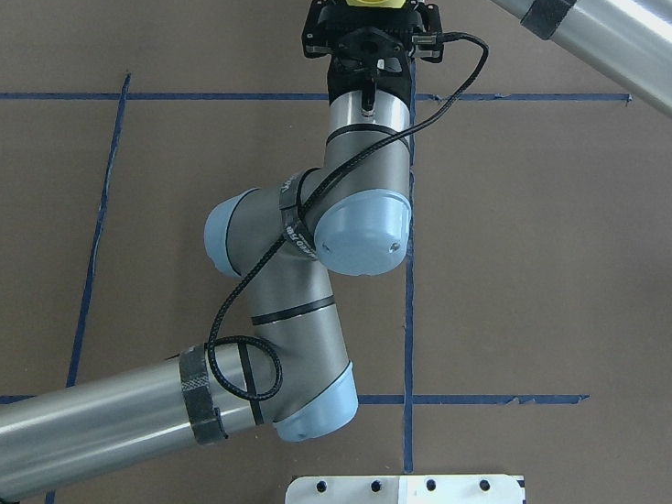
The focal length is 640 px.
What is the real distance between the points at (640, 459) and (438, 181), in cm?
40.9
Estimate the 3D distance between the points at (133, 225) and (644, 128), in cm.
69.5
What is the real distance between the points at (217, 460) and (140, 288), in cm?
22.9
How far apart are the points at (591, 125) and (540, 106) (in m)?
0.075
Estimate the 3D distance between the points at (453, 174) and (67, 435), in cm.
52.2
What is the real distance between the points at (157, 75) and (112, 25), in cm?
11.5
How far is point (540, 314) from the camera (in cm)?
79.2
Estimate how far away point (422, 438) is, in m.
0.739
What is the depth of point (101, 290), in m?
0.796
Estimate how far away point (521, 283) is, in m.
0.809
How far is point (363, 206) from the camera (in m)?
0.502
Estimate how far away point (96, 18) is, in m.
0.935
